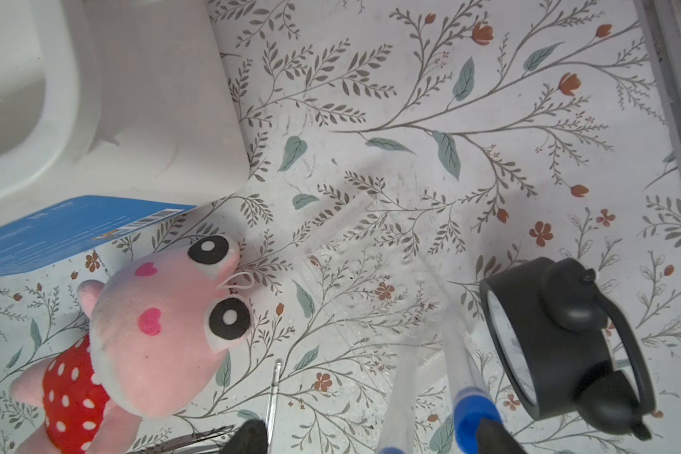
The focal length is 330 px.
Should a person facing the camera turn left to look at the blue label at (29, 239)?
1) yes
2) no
2) no
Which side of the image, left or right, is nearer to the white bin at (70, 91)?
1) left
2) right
1) left
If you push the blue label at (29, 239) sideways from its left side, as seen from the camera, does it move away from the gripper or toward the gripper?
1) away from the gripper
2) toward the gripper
2) toward the gripper
